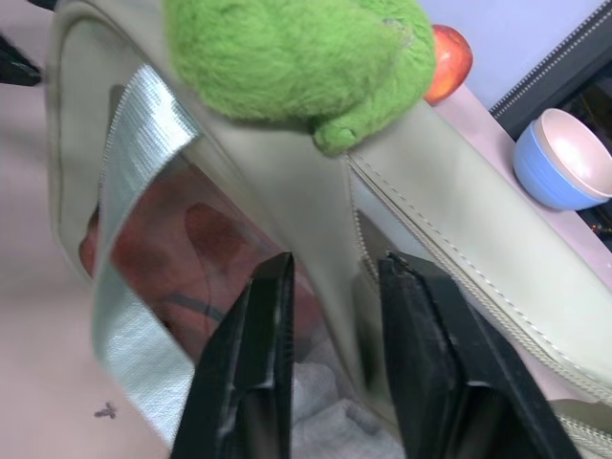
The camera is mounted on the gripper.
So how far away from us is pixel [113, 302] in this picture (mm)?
124 mm

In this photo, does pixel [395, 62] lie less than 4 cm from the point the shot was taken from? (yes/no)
No

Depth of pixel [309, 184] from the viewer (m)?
0.095 m

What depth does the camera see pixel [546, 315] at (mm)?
104 mm

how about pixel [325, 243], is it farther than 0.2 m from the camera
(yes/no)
No

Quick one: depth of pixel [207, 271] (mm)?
154 mm

